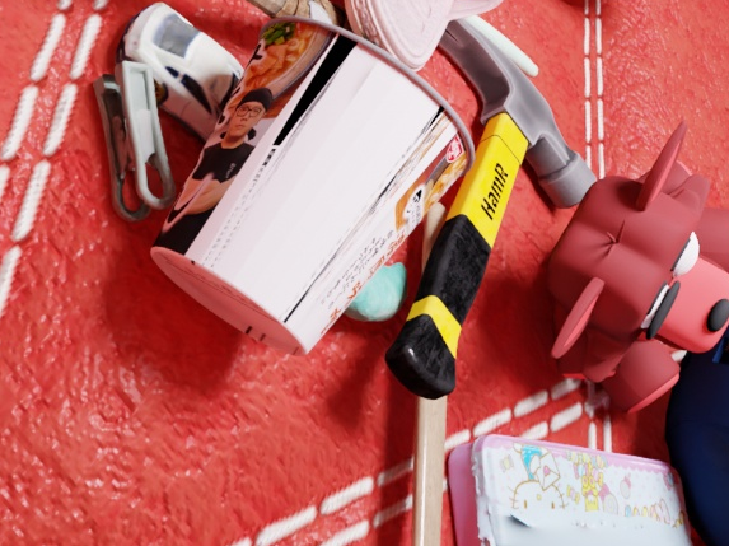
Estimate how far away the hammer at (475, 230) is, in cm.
71.5
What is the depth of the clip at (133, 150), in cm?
56.2
